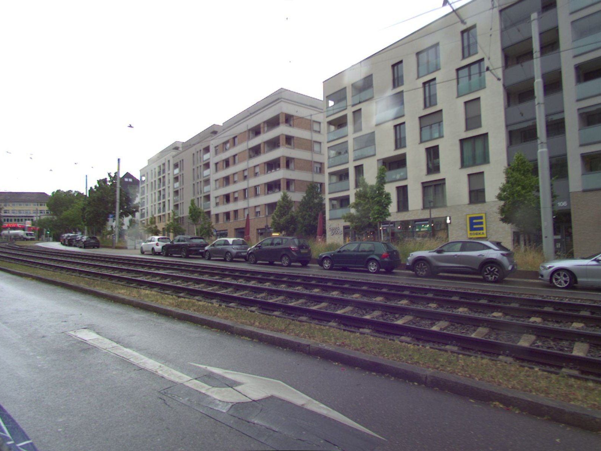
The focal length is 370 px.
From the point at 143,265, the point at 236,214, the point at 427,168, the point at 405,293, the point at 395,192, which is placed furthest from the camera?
the point at 236,214

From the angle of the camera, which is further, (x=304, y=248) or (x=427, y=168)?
(x=427, y=168)

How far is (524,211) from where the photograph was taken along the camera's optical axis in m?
19.3

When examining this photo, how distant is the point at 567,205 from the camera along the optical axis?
24939 millimetres

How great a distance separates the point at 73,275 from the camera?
14.2 metres

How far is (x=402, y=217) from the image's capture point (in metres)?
34.5

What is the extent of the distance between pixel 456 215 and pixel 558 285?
1864 centimetres

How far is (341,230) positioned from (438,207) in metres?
11.3

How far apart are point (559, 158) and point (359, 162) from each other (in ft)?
57.2

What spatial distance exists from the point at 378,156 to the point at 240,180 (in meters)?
26.8

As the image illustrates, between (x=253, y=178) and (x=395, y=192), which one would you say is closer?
(x=395, y=192)

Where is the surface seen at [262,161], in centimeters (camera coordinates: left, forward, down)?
(539, 5294, -884)

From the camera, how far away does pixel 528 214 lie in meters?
19.4

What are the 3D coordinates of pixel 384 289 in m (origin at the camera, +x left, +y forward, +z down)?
(-2.43, 11.02, 1.83)

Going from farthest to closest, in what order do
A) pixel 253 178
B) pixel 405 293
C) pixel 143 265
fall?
1. pixel 253 178
2. pixel 143 265
3. pixel 405 293

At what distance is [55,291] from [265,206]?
42.8m

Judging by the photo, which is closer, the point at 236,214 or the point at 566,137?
the point at 566,137

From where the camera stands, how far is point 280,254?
2009 cm

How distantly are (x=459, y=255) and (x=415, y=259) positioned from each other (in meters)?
1.73

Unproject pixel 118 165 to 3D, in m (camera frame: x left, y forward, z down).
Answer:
(22.65, 46.13, -7.32)

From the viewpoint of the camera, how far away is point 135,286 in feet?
36.1

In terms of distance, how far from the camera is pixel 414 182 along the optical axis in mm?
33681

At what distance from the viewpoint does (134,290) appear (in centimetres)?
939
